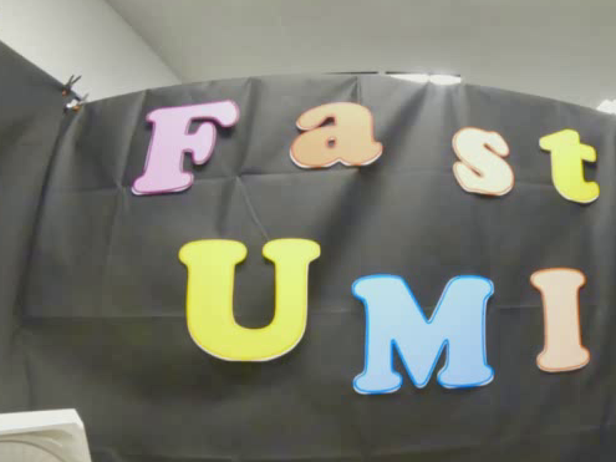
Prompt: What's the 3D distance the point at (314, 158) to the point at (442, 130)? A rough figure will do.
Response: about 0.37 m

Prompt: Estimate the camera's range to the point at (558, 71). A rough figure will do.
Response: about 2.13 m

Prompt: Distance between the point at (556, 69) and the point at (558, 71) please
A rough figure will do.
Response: about 0.03 m

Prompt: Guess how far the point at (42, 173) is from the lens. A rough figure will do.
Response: about 1.03 m

